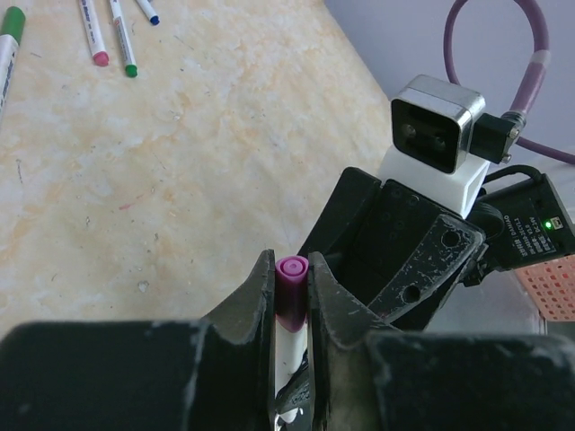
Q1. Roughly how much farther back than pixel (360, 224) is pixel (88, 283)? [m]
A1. 0.046 m, approximately.

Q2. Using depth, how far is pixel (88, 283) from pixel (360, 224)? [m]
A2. Looks like 0.201 m.

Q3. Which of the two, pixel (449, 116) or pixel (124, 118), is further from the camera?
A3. I think pixel (124, 118).

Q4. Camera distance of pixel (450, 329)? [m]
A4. Around 0.561 m.

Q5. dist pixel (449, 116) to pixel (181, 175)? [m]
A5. approx 0.248 m

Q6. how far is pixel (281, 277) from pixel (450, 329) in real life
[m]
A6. The distance is about 0.534 m.

